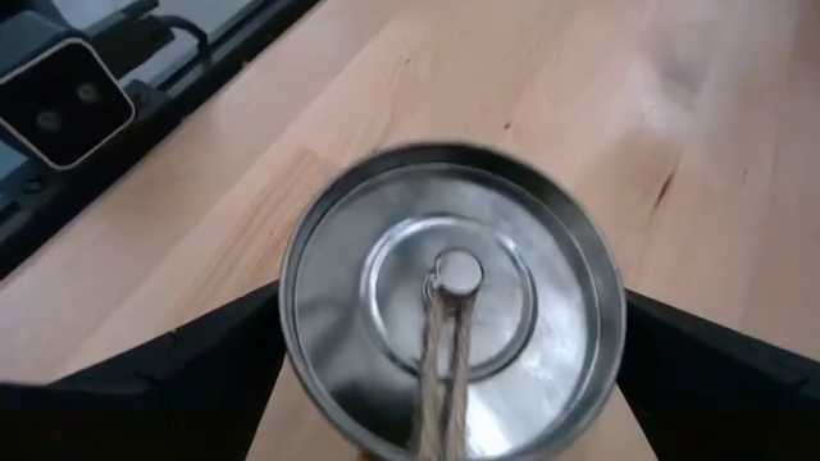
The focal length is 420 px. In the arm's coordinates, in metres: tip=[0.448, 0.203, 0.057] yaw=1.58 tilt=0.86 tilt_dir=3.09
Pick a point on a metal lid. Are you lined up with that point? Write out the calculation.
Metal lid: pixel (456, 277)
Where the gripper would land, going straight down: (448, 299)
Gap right in the picture: about -0.002 m
Gap up in the picture: about -0.004 m
Picture right, in the arm's axes = (cos(yaw), sin(yaw)) = (cos(1.58), sin(1.58)) = (-0.009, 1.000)
Picture up, in the arm's axes = (-sin(yaw), cos(yaw)) = (-1.000, -0.009)
Move = gap right * picture right + gap up * picture up = -0.002 * (-0.009, 1.000) + (-0.004) * (-1.000, -0.009) = (0.004, -0.002) m
Target = tip + move = (0.448, 0.203) + (0.004, -0.002) = (0.452, 0.201) m
Distance to move = sqrt(0.004^2 + (-0.002)^2) = 0.004 m
Lined up (within 0.02 m)? 0.004 < 0.02, so yes
